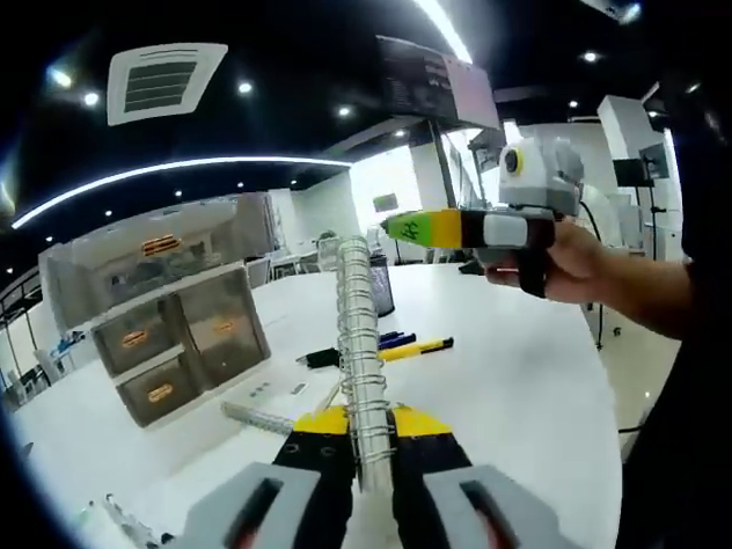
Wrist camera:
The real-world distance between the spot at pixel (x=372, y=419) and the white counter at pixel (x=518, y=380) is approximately 16.8 cm.
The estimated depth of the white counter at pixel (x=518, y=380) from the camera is 17.3 cm.
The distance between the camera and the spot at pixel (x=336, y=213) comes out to 583.3 cm.
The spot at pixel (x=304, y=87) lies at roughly 237.0 cm from the camera.
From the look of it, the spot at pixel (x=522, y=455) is 9.9 cm from the camera.
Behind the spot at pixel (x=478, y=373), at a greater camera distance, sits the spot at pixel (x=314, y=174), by 530.5 cm.
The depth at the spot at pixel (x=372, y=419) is 7.9 cm.
